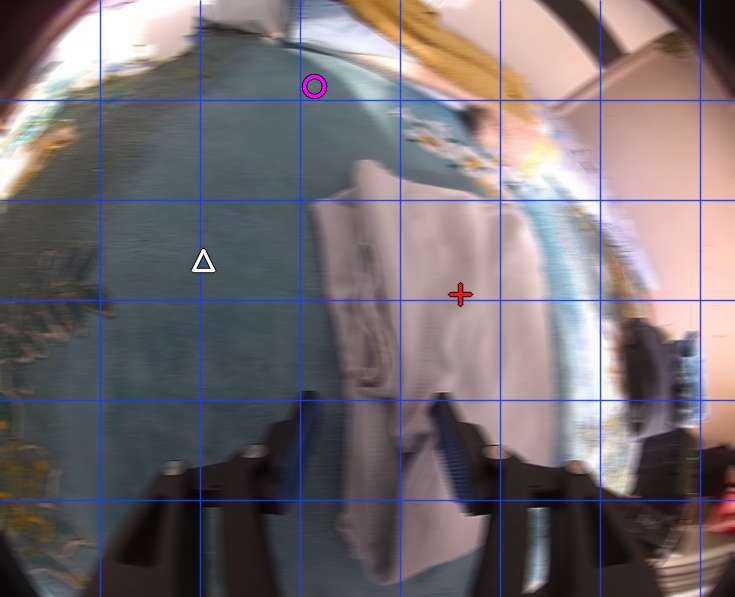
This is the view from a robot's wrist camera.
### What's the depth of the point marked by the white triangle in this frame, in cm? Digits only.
12.3

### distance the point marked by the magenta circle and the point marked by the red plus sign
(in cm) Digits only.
25.1

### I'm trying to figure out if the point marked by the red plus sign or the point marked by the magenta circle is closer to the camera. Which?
point marked by the red plus sign

